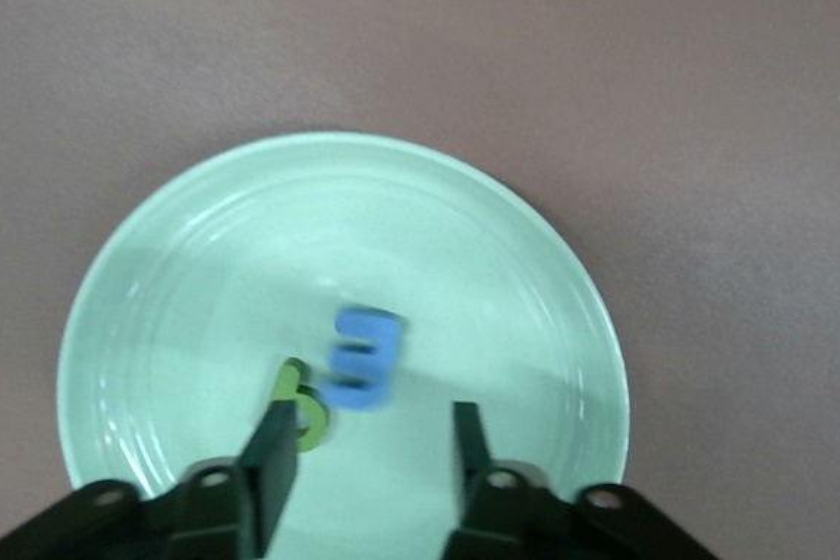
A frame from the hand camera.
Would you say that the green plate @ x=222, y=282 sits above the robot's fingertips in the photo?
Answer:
Yes.
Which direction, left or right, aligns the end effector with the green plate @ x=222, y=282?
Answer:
Left, no doubt.
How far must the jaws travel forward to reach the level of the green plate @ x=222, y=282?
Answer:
Approx. 5.3 cm.
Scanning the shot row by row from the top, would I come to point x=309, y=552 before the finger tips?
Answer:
No.
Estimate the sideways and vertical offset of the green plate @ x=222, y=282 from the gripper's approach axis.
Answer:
The gripper should go 6.0 cm to the left and 4.1 cm up.
